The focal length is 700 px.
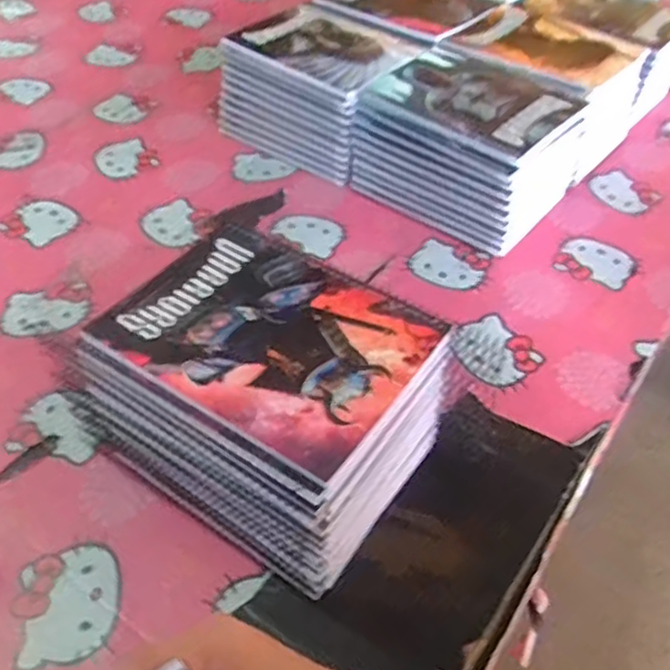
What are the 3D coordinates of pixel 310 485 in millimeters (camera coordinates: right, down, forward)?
(-14, 83, 387)

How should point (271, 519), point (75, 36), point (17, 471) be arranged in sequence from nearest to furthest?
point (271, 519) < point (17, 471) < point (75, 36)

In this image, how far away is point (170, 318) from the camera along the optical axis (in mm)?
468

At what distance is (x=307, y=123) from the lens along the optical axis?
813 millimetres

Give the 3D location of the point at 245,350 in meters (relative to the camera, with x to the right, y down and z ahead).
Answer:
(-0.057, 0.010, 0.448)

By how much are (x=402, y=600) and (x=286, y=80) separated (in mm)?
570

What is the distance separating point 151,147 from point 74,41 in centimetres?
38.3

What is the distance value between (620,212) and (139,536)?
654 millimetres

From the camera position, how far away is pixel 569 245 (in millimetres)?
774

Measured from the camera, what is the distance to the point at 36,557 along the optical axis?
19.95 inches

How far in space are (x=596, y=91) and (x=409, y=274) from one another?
11.64 inches

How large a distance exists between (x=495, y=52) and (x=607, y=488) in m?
1.179

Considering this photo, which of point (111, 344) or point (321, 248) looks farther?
point (321, 248)

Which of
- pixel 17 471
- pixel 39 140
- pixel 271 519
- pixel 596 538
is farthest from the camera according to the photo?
pixel 596 538

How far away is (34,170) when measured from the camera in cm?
85.5

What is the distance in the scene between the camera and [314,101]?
2.564 ft

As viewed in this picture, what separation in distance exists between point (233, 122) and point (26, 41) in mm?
475

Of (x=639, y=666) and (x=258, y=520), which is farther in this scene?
(x=639, y=666)

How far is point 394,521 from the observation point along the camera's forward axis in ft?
1.733

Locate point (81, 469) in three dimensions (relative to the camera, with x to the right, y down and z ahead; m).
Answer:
(-0.201, 0.107, 0.557)

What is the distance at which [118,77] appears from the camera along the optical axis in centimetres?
102.7

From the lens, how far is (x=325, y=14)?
0.866 meters
